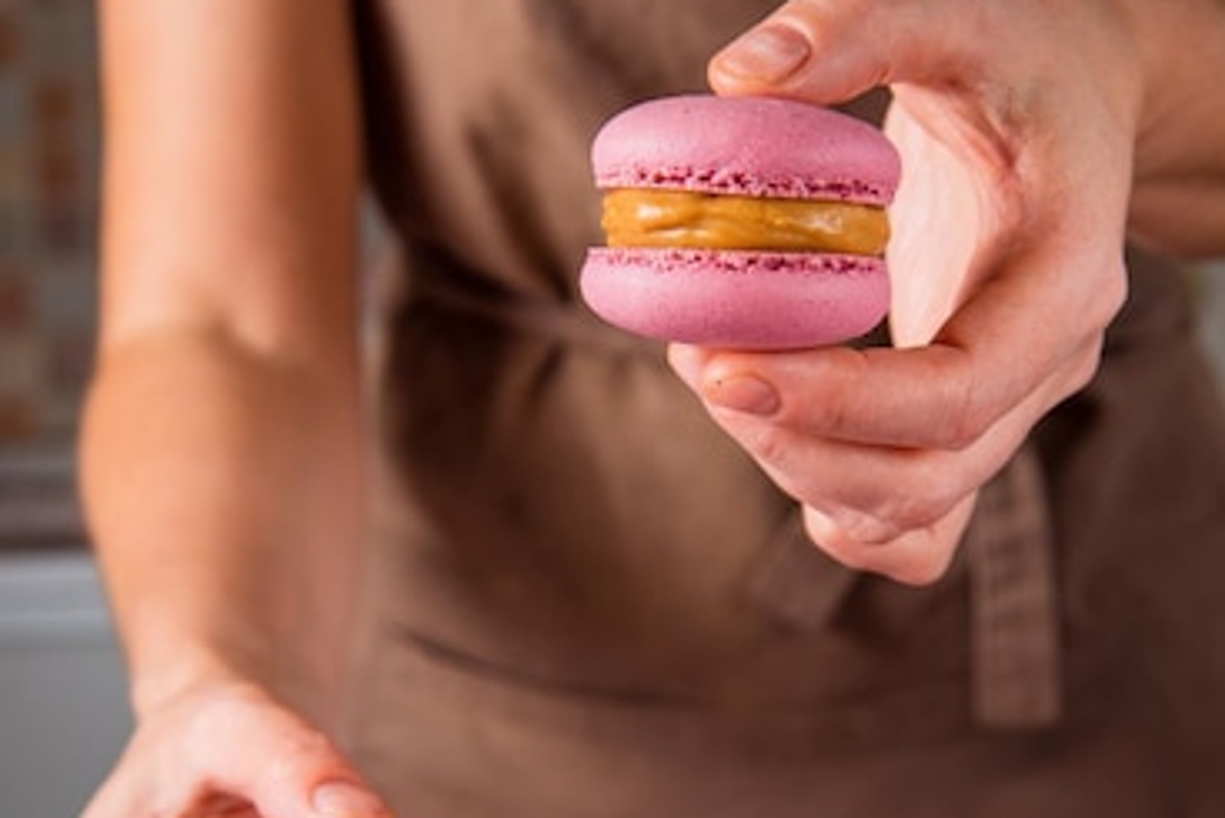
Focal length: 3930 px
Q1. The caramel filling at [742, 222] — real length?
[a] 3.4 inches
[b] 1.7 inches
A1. [b]

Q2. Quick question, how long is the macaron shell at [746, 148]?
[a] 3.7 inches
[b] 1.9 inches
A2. [b]

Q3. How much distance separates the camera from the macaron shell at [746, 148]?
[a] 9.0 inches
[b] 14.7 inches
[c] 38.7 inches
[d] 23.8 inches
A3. [d]

